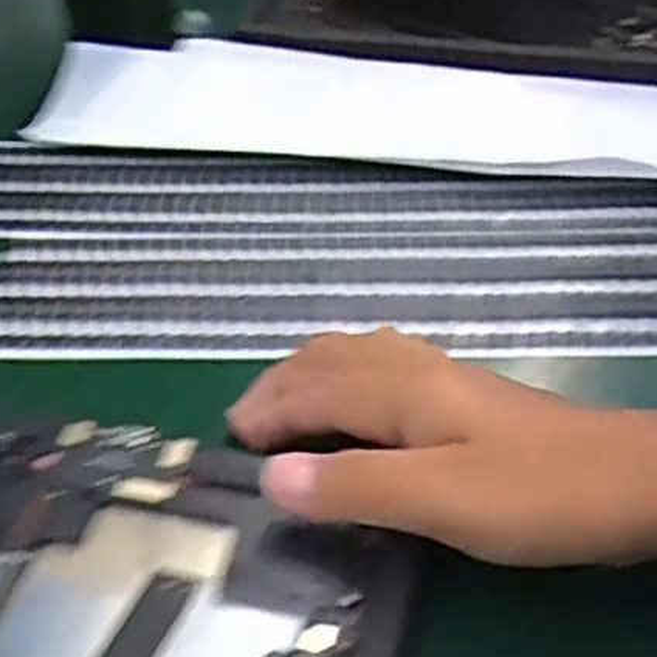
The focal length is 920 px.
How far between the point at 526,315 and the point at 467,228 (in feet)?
0.167

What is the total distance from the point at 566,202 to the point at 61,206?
213mm

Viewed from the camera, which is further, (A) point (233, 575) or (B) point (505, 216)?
(B) point (505, 216)

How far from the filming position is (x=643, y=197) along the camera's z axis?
15.01 inches

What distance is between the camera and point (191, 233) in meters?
0.374

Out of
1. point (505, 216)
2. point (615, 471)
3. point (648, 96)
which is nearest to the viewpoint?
point (615, 471)

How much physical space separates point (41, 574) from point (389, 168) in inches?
8.96

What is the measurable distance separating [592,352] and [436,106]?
192 mm

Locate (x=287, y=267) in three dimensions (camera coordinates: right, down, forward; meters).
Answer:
(-0.016, -0.024, 0.360)

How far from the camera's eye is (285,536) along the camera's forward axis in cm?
24.4

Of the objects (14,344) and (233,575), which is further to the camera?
(14,344)

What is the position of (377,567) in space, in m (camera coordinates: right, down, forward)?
(0.013, 0.062, 0.238)

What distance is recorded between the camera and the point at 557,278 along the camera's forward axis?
351 mm

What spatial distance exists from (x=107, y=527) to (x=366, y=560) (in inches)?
2.74

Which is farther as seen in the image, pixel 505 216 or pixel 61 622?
pixel 505 216

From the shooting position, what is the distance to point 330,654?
0.725 ft

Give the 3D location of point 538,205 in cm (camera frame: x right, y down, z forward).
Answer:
(8.8, -5.2, 38.2)

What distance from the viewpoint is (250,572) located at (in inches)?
9.40

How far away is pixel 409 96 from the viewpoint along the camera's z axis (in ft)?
1.518

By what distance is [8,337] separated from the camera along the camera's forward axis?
333 millimetres

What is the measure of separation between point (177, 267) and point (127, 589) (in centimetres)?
15.5

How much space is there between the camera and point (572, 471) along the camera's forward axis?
21.6cm

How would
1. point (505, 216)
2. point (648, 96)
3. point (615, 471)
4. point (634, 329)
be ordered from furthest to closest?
point (648, 96) → point (505, 216) → point (634, 329) → point (615, 471)
